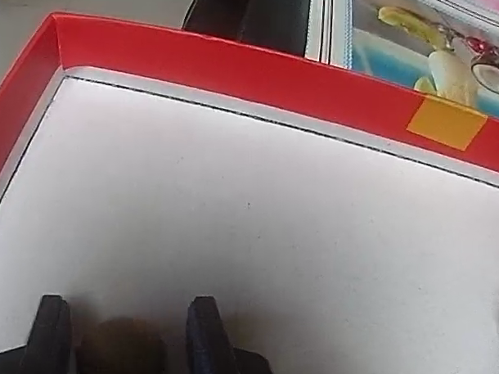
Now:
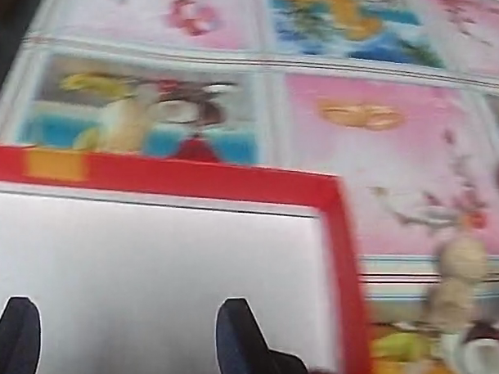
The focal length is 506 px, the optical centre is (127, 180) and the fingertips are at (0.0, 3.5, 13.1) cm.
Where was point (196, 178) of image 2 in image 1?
out of view
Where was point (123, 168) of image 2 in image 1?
out of view
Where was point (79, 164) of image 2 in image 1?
[473, 129]
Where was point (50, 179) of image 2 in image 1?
[425, 140]
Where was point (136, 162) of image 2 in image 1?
out of view
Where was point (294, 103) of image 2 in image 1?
out of view
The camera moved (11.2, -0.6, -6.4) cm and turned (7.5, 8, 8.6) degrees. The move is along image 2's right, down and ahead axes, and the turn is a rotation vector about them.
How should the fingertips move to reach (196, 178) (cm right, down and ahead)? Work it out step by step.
In image 1: out of view, so can't triangulate
Depth by eye ≈ 21.6 cm
Right of the camera = (x - centre x) × depth / focal length = (196 - 127) × 21.6 / 506 = 2.9 cm
Down from the camera = (y - centre y) × depth / focal length = (178 - 180) × 21.6 / 506 = -0.1 cm
Offset = (right, down, depth) - fingertips = (2.9, -0.1, 21.6) - (0.0, 3.5, 13.1) = (2.9, -3.6, 8.5) cm
Would the fingertips close on that exact spot? no
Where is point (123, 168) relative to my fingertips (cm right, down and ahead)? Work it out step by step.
In image 1: out of view, so can't triangulate
Depth by eye ≈ 21.7 cm
Right of the camera = (x - centre x) × depth / focal length = (123 - 127) × 21.7 / 506 = -0.2 cm
Down from the camera = (y - centre y) × depth / focal length = (168 - 180) × 21.7 / 506 = -0.5 cm
Offset = (right, down, depth) - fingertips = (-0.2, -0.5, 21.7) - (0.0, 3.5, 13.1) = (-0.2, -4.0, 8.6) cm
Would the fingertips close on that exact spot? no
